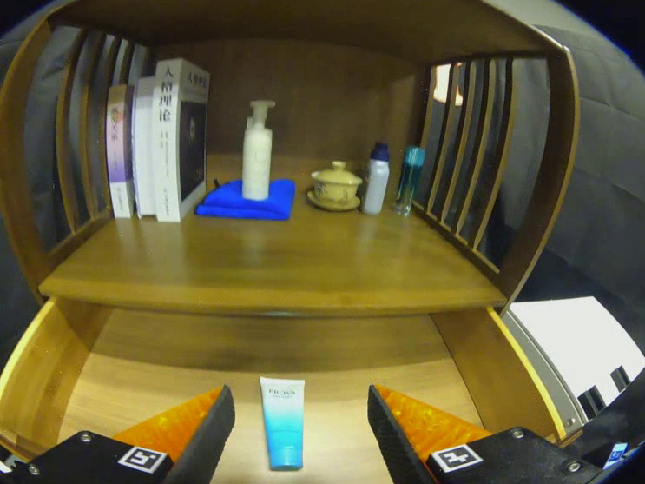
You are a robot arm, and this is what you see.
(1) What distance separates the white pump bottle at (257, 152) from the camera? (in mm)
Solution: 403
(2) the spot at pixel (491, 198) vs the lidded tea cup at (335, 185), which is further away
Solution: lidded tea cup at (335, 185)
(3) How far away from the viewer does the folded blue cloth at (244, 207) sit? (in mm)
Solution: 398
